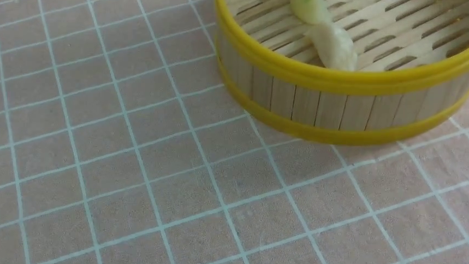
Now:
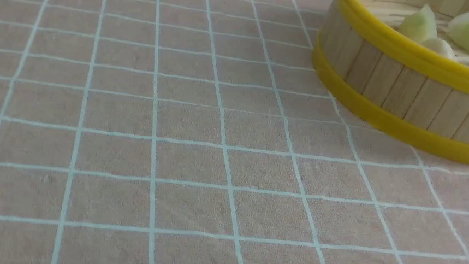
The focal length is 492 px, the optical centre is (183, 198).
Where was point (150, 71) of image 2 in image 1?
[72, 163]
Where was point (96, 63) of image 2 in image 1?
[20, 179]
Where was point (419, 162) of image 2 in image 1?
[342, 162]
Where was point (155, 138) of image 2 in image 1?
[97, 246]
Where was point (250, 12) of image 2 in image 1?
[146, 32]
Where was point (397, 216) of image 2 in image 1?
[331, 240]
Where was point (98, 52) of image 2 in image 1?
[18, 164]
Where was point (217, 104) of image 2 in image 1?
[142, 177]
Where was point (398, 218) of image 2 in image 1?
[332, 241]
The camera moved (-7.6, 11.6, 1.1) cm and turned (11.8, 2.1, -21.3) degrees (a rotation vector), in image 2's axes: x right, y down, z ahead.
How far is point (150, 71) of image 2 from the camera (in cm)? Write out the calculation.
Match in image 1: (72, 163)
Lens distortion: small
With the camera's turn undone = (72, 163) rotated by (-11.8, -2.1, 21.3) degrees = (55, 221)
Shift in y = 221 - 71 = 150 px
Pixels from centre = 221 - 198 = 23 px
Depth = (focal length × move down - pixels from centre × move ahead) / shift = (492 × 11.6 - 23 × 1.1) / 150 = (5707.2 - 25.3) / 150 = 5681.9 / 150 = 37.9 cm
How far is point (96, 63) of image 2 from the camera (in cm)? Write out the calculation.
Match in image 1: (20, 179)
Lens distortion: small
With the camera's turn undone = (20, 179) rotated by (-11.8, -2.1, 21.3) degrees = (0, 217)
Shift in y = 217 - 63 = 154 px
Pixels from centre = 217 - 198 = 19 px
Depth = (focal length × move down - pixels from centre × move ahead) / shift = (492 × 11.6 - 19 × 1.1) / 154 = (5707.2 - 20.9) / 154 = 5686.3 / 154 = 36.9 cm
